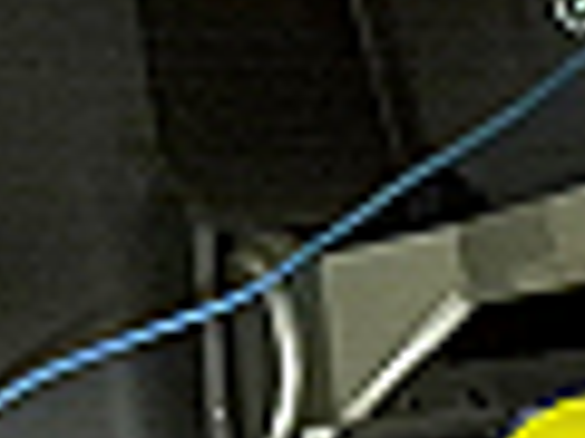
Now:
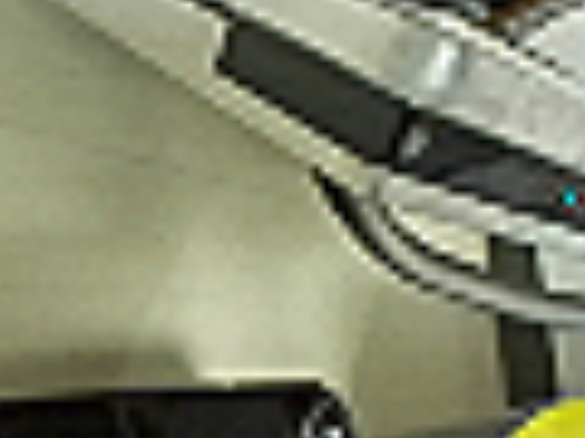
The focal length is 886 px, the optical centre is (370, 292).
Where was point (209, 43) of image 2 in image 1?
out of view
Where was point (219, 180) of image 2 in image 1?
out of view
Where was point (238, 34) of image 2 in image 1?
out of view
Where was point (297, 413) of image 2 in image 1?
out of view
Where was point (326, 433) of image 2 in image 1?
out of view
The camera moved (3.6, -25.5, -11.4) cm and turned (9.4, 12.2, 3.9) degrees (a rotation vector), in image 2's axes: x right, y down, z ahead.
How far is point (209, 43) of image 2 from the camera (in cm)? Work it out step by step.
Match in image 1: out of view, so can't triangulate
Depth by eye ≈ 49.2 cm
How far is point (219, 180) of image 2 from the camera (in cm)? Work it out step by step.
Match in image 1: out of view, so can't triangulate
Depth by eye ≈ 123.9 cm
